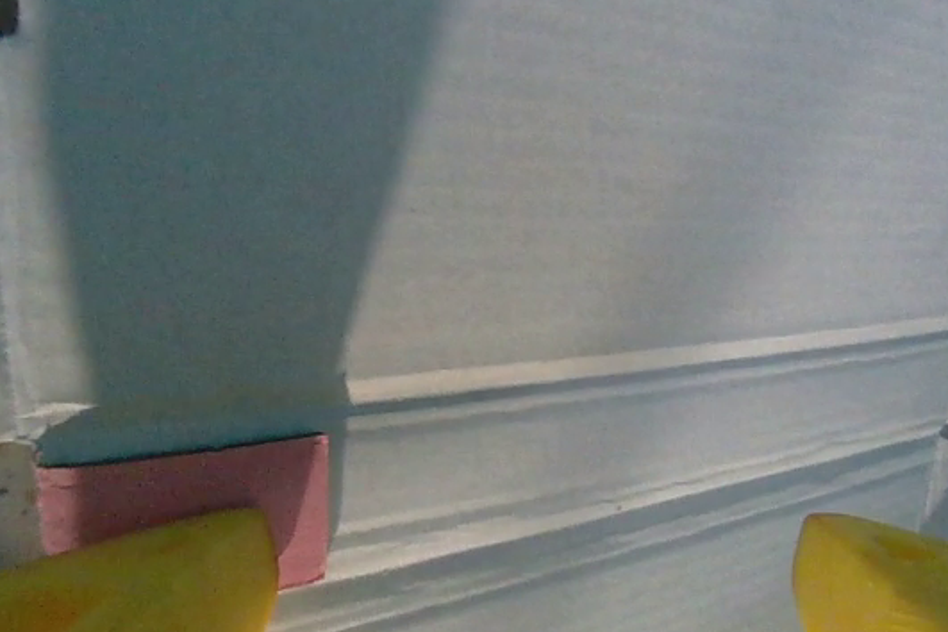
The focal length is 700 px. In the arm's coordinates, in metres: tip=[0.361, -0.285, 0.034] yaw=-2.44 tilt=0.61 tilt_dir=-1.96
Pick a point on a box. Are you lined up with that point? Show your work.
Box: pixel (575, 134)
Spot straight below the gripper: (462, 485)
Error right in the picture ≈ 0.020 m
Error up in the picture ≈ 0.054 m
Picture right, in the arm's axes = (cos(yaw), sin(yaw)) = (cos(-2.44), sin(-2.44)) = (-0.764, -0.645)
Picture up, in the arm's axes = (-sin(yaw), cos(yaw)) = (0.645, -0.764)
Move = error right × picture right + error up × picture up = 0.020 × (-0.764, -0.645) + 0.054 × (0.645, -0.764) = (0.020, -0.054) m
Goal = tip + move = (0.361, -0.285) + (0.020, -0.054) = (0.381, -0.339) m
Distance to move = √(0.020² + (-0.054)²) = 0.058 m
Lined up (within 0.02 m)? 0.058 ≥ 0.02, so no
